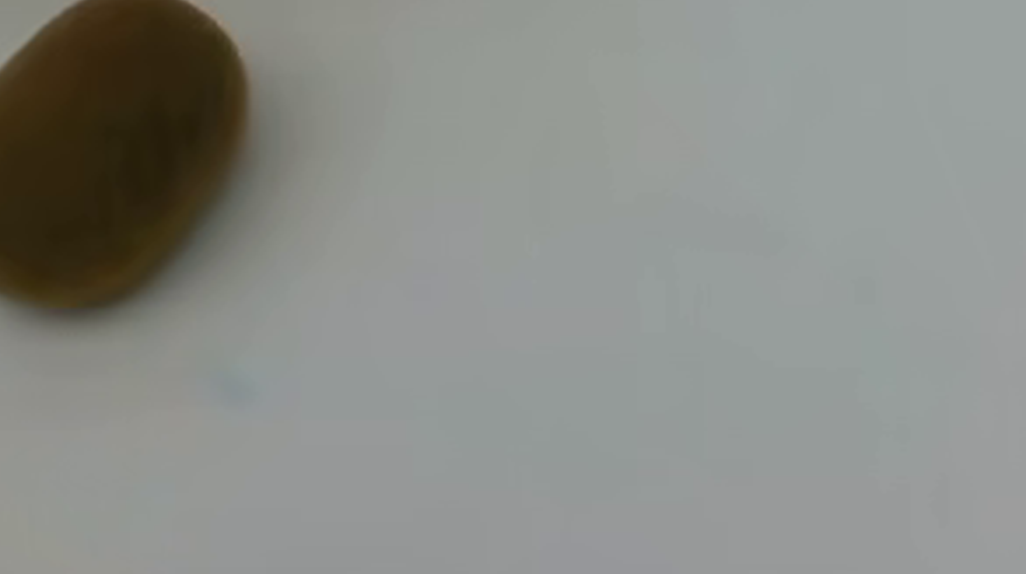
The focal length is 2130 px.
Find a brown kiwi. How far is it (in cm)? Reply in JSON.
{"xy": [89, 145], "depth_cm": 45.5}
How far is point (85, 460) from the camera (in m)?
0.44
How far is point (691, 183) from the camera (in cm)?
47.6
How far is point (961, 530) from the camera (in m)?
0.41
